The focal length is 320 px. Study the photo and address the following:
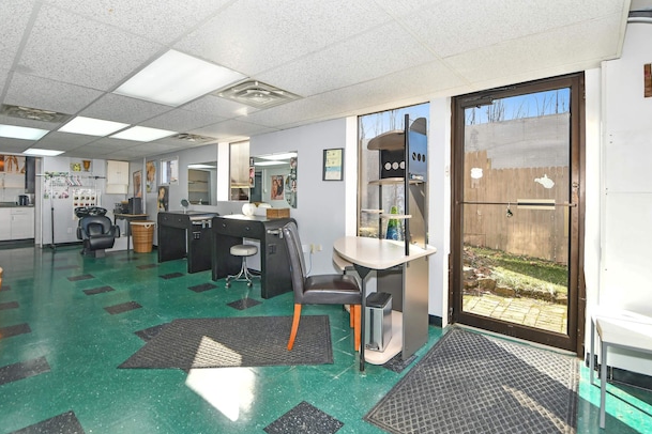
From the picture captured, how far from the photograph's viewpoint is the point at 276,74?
8.90 ft

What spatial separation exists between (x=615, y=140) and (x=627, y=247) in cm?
78

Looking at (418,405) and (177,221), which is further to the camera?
(177,221)

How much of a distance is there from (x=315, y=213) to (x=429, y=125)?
6.16 feet

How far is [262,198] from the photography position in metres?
5.22

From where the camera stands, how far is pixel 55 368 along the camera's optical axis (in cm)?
241

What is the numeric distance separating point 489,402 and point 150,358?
2514 millimetres

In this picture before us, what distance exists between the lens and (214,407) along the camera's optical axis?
1.99 metres

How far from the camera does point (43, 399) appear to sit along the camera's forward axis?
204 cm

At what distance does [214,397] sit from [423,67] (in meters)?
2.84

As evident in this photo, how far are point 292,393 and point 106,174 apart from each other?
29.5 feet

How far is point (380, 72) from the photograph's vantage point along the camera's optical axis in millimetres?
2661

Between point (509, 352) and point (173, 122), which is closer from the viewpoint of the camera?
point (509, 352)

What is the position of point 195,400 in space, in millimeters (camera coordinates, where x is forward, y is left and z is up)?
(2064, 839, -1180)

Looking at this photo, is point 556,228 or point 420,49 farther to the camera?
point 556,228

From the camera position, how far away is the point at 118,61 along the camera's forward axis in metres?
2.45

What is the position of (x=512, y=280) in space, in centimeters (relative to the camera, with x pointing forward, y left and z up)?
(321, -185, -63)

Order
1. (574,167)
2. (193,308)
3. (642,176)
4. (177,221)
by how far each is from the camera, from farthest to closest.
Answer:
(177,221), (193,308), (574,167), (642,176)

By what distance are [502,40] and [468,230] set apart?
1.82m

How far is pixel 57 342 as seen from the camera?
2832 mm

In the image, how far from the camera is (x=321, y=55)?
2.36m

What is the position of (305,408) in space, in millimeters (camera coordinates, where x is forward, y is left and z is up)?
(1993, 126, -1191)

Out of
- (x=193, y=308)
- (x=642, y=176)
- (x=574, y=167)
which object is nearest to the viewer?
(x=642, y=176)
